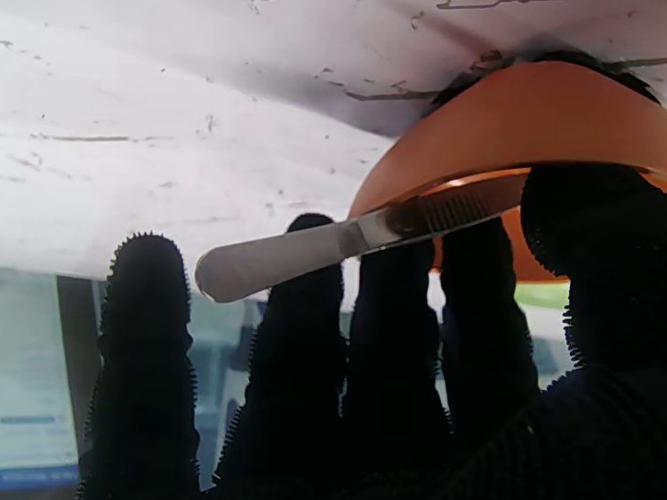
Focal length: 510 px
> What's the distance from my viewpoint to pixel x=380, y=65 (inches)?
5.0 inches
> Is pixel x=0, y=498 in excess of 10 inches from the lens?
yes
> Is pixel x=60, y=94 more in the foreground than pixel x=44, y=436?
yes
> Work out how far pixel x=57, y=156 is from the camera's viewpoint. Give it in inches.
8.4 inches
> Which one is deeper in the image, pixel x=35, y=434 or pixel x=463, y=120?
pixel x=35, y=434
